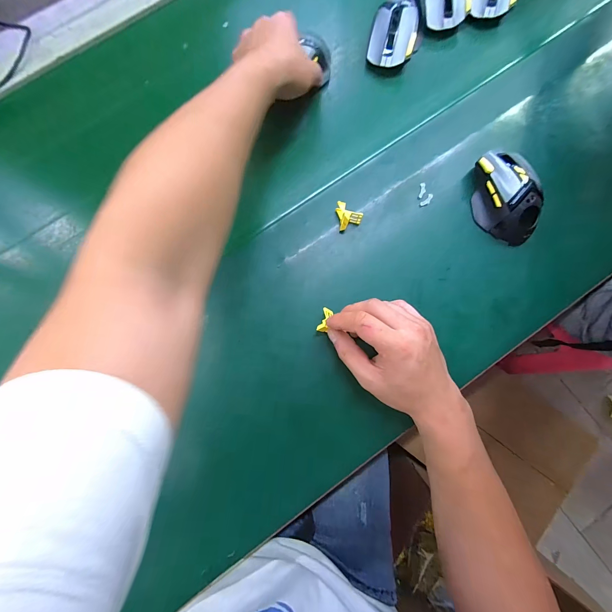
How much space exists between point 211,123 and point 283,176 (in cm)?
18.1

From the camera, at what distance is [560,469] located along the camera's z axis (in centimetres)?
75.5

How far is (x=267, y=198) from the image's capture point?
1.223 ft

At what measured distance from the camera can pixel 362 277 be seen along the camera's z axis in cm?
36.3

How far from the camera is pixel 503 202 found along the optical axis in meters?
0.333

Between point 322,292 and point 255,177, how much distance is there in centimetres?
17.9

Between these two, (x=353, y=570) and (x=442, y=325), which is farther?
(x=353, y=570)

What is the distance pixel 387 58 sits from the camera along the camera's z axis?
0.383 m

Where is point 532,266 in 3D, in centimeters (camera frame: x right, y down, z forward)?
(28.8, -5.0, 35.8)

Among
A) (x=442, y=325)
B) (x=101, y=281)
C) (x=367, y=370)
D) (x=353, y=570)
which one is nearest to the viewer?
(x=101, y=281)

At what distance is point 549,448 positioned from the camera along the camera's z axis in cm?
77.3

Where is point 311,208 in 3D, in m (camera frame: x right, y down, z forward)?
(0.007, -0.126, 0.366)

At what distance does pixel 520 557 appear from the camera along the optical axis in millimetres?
265

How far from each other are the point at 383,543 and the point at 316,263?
1.453 ft

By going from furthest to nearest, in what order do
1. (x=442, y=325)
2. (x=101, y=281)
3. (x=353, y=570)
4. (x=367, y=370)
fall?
(x=353, y=570) → (x=442, y=325) → (x=367, y=370) → (x=101, y=281)

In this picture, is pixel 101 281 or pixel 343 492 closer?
pixel 101 281

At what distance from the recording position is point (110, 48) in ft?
1.331

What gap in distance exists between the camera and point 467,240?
0.358m

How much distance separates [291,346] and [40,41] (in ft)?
1.870

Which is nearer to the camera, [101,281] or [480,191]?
[101,281]

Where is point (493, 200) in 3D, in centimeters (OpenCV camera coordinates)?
(23.0, -13.0, 34.4)

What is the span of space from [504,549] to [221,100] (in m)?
0.473

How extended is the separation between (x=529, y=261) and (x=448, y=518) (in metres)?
0.318
